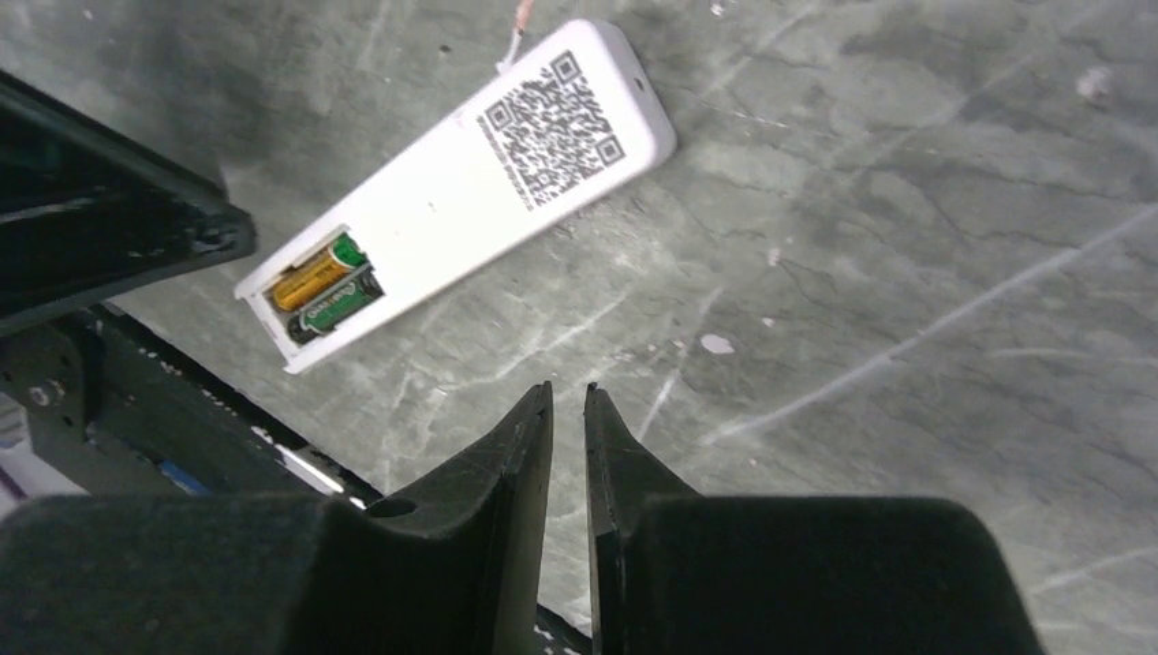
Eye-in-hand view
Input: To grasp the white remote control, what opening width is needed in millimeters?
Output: 34
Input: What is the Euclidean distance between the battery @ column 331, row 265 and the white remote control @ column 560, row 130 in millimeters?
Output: 85
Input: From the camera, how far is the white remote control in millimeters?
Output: 132
